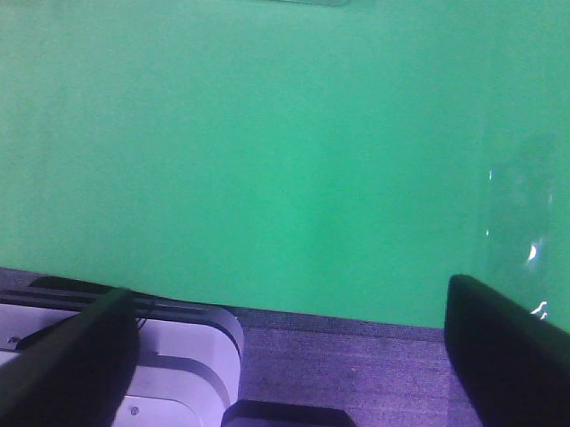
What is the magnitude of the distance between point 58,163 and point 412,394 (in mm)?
1055

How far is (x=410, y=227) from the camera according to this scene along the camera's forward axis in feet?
1.137

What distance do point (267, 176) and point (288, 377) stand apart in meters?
0.903

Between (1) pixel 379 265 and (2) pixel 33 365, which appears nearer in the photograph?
(2) pixel 33 365

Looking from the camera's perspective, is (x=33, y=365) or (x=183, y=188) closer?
(x=33, y=365)

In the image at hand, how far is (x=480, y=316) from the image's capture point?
0.103m

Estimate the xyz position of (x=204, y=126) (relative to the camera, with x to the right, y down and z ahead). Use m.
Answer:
(-0.062, -0.067, 0.343)

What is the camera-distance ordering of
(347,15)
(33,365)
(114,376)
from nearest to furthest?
(33,365), (114,376), (347,15)

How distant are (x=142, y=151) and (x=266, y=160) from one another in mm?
95

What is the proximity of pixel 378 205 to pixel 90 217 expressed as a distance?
0.725ft

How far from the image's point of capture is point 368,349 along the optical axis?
1.135 m

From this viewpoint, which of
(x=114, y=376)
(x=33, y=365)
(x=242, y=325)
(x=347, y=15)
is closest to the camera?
(x=33, y=365)

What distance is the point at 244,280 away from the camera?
348 millimetres

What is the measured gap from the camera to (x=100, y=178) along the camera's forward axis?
34.4 centimetres

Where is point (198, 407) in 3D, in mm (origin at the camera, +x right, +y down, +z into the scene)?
(-105, 236, 560)

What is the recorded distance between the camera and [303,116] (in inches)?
13.52

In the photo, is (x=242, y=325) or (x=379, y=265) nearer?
(x=379, y=265)

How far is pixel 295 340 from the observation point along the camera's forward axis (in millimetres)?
1128

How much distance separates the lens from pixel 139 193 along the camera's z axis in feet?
1.132

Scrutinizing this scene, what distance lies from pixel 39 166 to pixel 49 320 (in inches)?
20.05

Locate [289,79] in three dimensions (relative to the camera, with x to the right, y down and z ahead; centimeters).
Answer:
(0.3, -10.3, 34.2)

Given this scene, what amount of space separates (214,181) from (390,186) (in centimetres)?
13.5

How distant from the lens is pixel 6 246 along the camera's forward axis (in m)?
0.346
